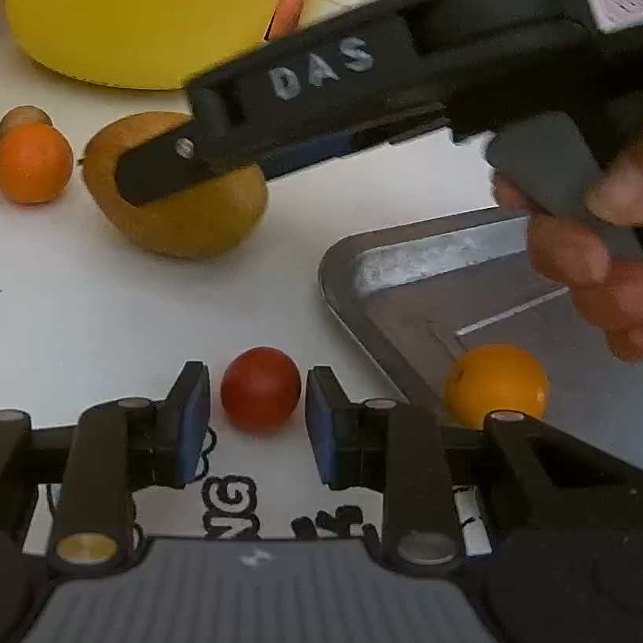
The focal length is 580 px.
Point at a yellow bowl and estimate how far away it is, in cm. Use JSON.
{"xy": [97, 9], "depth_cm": 27.1}
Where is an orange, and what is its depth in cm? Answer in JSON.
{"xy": [497, 376], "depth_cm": 16.6}
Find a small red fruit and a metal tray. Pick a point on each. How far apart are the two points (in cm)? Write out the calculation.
Small red fruit: at (262, 380), depth ≈ 15.4 cm
Metal tray: at (428, 292), depth ≈ 23.9 cm
Offset in the image plane ≈ 7.3 cm
Depth offset = 23.9 − 15.4 = 8.5 cm
Straight-line distance = √(offset in the image plane² + depth offset²) = √(7.3² + 8.5²) = 11.2 cm
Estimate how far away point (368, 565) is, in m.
0.056
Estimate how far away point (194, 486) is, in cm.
14.5
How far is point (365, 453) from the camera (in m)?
0.097
